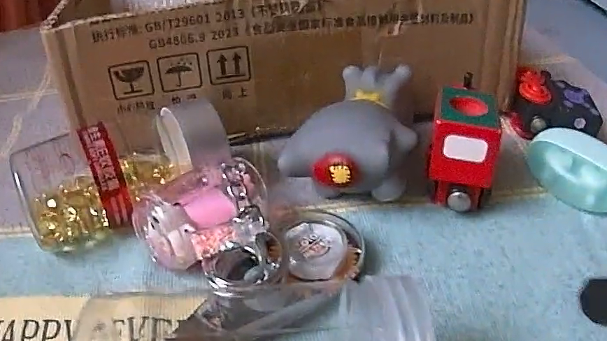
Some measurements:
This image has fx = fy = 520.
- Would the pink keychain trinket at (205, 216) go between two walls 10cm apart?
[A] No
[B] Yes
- [B] Yes
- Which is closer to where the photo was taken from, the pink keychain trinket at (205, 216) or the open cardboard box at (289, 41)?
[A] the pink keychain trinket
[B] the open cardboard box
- [A] the pink keychain trinket
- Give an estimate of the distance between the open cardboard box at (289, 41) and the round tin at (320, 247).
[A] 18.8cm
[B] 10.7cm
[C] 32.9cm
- [B] 10.7cm
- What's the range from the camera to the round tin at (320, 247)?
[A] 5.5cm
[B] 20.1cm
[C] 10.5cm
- [B] 20.1cm
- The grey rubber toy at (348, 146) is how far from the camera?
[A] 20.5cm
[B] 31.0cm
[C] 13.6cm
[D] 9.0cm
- [A] 20.5cm
